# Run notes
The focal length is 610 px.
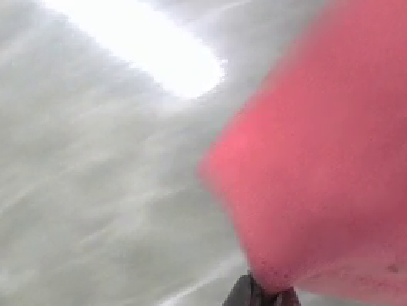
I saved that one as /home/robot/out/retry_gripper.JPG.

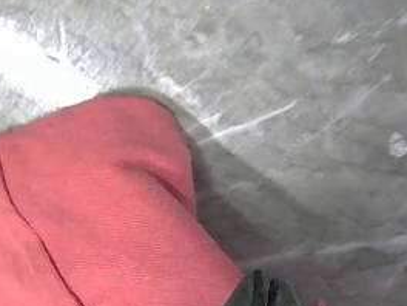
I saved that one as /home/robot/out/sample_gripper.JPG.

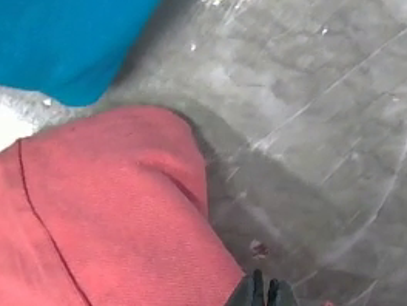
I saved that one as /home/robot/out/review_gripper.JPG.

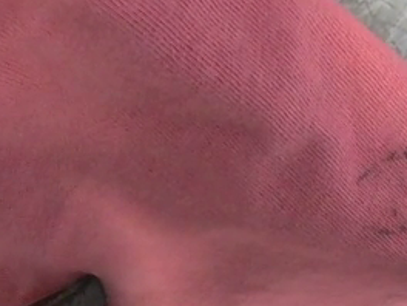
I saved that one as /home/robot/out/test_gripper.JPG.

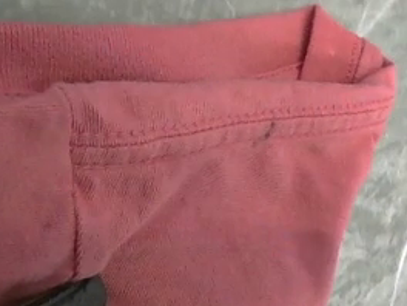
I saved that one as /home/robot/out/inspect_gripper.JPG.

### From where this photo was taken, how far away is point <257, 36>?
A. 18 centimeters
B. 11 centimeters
A. 18 centimeters

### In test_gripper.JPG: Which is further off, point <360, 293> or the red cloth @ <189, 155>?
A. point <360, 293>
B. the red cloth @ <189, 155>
A. point <360, 293>

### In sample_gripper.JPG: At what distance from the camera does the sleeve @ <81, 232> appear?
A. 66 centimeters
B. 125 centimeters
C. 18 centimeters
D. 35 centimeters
C. 18 centimeters

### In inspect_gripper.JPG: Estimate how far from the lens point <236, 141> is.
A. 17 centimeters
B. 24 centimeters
A. 17 centimeters

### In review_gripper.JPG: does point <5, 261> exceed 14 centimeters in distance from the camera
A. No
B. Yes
B. Yes

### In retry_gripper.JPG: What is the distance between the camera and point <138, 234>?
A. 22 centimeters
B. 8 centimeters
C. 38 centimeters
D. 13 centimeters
A. 22 centimeters

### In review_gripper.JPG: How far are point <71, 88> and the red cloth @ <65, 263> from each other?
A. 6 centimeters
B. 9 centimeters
A. 6 centimeters

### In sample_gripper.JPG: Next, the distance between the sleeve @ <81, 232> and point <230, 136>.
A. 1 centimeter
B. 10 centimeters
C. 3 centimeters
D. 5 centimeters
D. 5 centimeters

